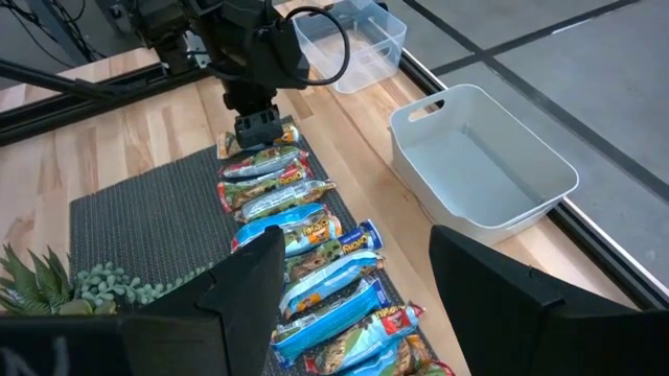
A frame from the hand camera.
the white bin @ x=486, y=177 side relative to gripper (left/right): Right
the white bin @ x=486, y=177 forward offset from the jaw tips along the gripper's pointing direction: 34 cm
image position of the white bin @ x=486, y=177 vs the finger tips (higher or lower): Higher
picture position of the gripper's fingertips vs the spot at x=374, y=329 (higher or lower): Higher
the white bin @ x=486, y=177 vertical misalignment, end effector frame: Down by 10 cm
